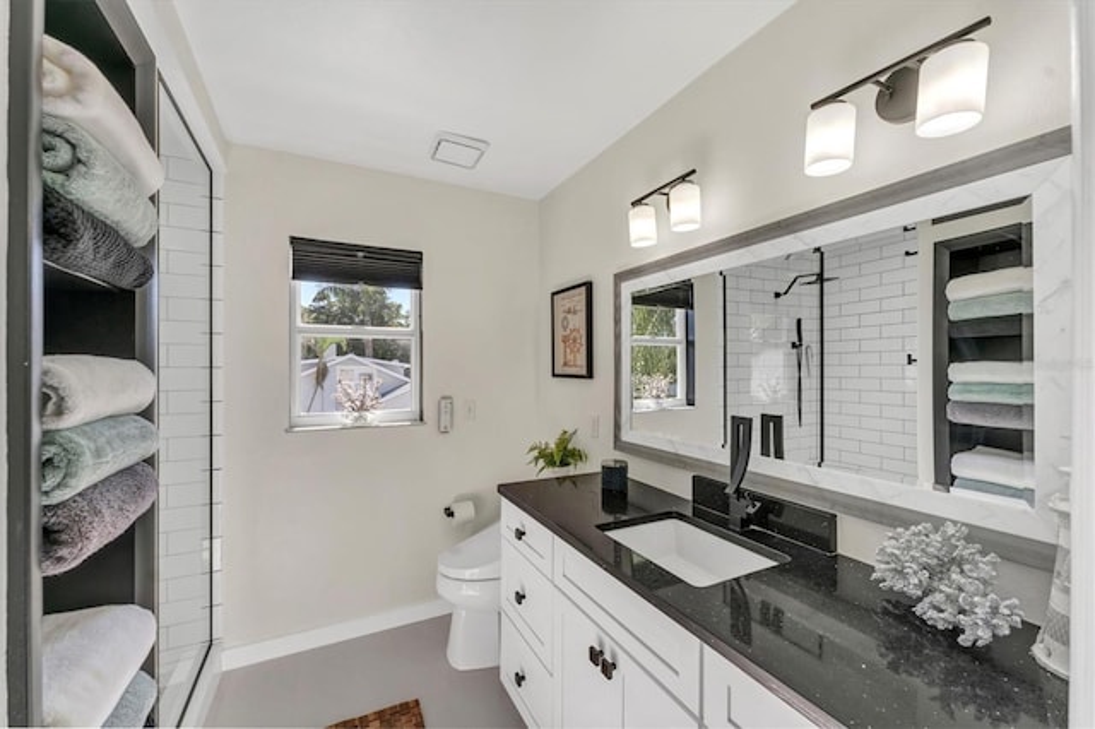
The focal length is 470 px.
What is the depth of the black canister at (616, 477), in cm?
184.1
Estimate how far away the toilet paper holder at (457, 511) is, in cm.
254.0
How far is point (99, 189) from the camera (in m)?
0.72
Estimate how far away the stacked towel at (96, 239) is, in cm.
74.6
